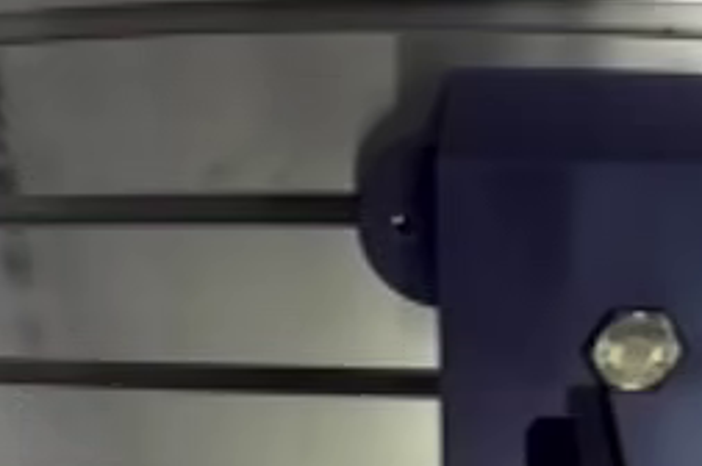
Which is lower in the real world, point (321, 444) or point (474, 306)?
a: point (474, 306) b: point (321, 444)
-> b
